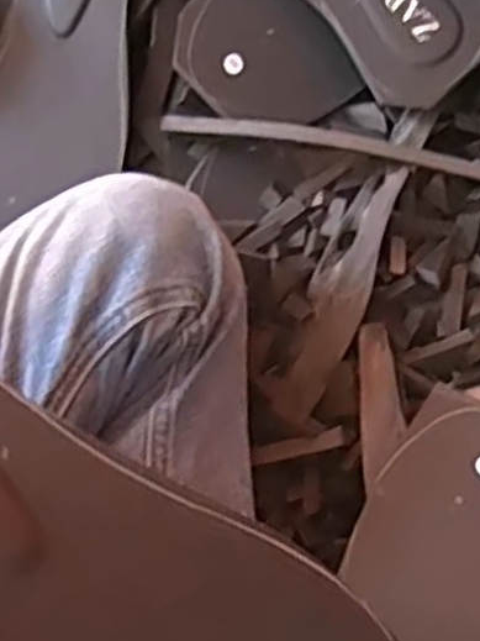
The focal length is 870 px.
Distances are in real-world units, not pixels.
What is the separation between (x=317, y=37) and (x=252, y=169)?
83 mm

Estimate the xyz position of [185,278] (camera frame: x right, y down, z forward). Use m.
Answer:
(-0.025, -0.019, 0.409)

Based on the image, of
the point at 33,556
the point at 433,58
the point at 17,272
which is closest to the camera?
the point at 33,556

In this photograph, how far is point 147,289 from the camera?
39.7 centimetres

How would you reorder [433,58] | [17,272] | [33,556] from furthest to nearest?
[433,58] > [17,272] > [33,556]

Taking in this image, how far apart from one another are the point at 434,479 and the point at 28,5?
1.155 feet

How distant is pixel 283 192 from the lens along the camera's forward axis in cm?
52.6

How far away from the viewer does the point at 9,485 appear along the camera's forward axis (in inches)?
10.04

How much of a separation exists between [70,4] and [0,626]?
1.247 feet

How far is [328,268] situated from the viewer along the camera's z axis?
50.6 cm

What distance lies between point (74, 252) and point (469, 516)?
232 millimetres

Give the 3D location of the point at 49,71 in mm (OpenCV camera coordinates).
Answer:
(-112, -147, 524)

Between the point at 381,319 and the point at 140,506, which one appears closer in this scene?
the point at 140,506

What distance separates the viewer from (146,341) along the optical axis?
0.401 metres

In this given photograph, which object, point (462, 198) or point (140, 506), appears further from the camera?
point (462, 198)

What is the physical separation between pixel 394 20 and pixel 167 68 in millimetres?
137

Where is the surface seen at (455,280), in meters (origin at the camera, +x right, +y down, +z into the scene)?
(0.127, -0.023, 0.516)

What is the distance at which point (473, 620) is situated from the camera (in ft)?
1.341

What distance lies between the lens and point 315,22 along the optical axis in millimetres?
507

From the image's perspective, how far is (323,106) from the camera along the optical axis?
520mm

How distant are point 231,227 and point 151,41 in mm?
125

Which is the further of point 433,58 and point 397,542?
point 433,58

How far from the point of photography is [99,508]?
0.258 meters
